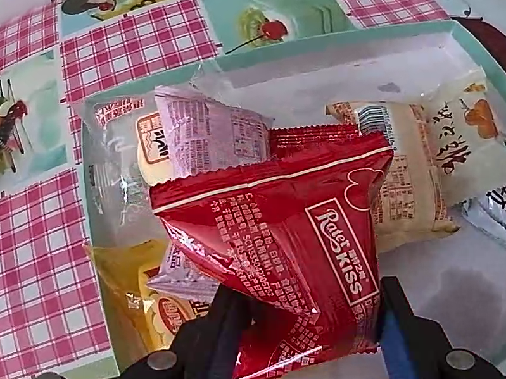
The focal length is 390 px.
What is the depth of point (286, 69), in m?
0.269
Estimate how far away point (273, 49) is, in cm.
25.3
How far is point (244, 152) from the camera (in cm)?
16.5
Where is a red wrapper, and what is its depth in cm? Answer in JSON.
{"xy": [284, 231], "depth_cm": 9.8}
